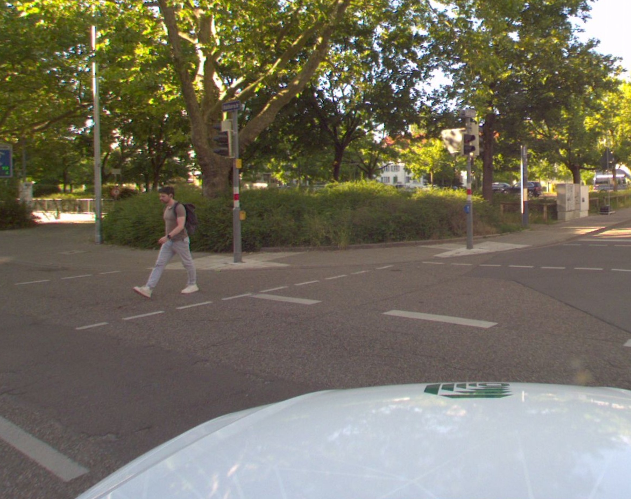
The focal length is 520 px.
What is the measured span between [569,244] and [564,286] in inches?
237

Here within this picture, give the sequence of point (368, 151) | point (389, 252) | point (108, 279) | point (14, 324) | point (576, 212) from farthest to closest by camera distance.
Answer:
point (368, 151) → point (576, 212) → point (389, 252) → point (108, 279) → point (14, 324)

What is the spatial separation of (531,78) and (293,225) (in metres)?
11.3

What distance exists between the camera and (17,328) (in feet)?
24.3

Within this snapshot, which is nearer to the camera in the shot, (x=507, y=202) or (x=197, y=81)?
(x=197, y=81)

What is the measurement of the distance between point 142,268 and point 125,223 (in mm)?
4310

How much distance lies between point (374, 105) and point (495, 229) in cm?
1313

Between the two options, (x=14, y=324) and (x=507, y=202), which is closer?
(x=14, y=324)

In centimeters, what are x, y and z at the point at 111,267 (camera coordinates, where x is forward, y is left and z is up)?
(1336, 424, -30)

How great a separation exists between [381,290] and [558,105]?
1665 centimetres

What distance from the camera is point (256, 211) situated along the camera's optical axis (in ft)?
47.6

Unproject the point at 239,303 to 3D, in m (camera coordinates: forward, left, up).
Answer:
(8.04, 0.94, -0.72)

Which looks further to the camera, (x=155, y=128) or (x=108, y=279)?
(x=155, y=128)

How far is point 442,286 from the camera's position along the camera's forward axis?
8180mm

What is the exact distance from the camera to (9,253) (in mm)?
17075

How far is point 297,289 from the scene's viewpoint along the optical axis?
8887mm

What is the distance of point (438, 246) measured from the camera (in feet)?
43.6

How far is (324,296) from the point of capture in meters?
8.03

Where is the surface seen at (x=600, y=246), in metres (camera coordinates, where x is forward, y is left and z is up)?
(11.66, -6.96, -0.04)

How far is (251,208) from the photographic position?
14587 mm

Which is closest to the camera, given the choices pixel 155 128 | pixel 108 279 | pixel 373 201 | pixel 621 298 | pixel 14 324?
pixel 621 298

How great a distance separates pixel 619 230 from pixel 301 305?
1310 centimetres

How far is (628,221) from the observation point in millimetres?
18677
